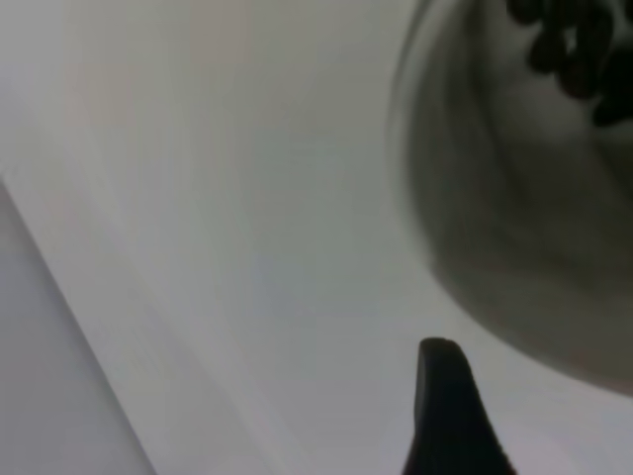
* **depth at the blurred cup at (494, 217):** 0.19 meters.
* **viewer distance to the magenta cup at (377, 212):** Magenta cup not found.
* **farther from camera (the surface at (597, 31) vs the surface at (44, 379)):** The surface at (44, 379).
